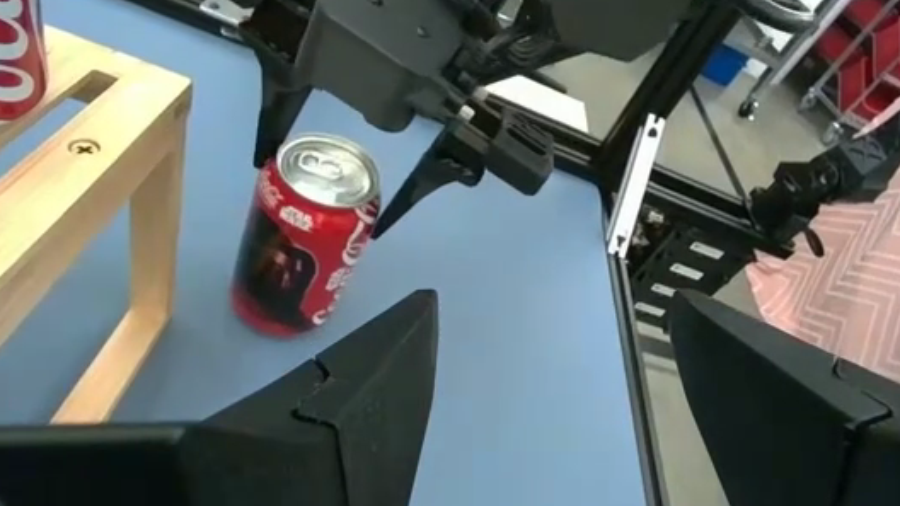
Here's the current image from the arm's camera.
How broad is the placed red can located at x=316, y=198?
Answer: 6.4cm
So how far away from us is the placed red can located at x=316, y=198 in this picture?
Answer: It's roughly 27.7cm from the lens.
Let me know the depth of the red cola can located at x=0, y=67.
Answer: Around 15.3cm.
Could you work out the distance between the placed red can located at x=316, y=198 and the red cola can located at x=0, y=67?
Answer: About 13.7cm.
